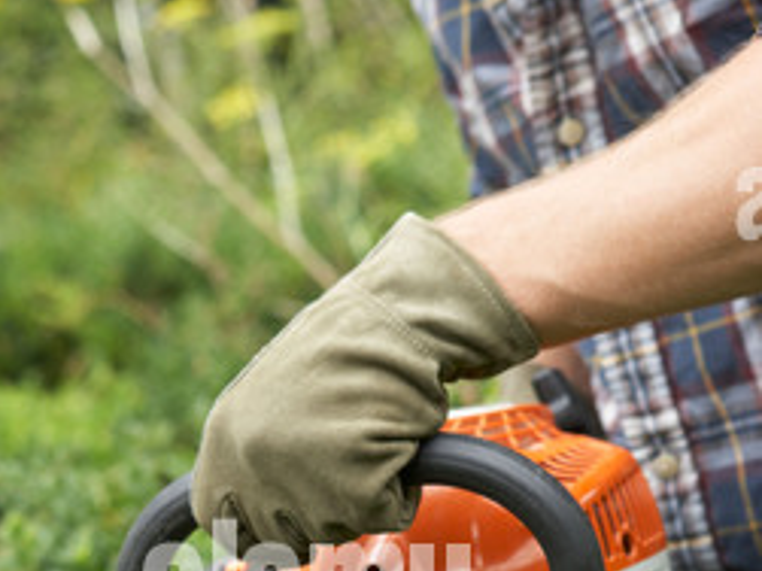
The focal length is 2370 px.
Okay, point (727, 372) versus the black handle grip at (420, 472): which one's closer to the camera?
the black handle grip at (420, 472)
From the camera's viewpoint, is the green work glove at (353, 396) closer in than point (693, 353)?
yes
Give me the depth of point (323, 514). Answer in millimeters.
about 1065 mm
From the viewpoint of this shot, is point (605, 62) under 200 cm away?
yes
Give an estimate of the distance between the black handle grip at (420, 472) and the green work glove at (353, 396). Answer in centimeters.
about 4.7 cm
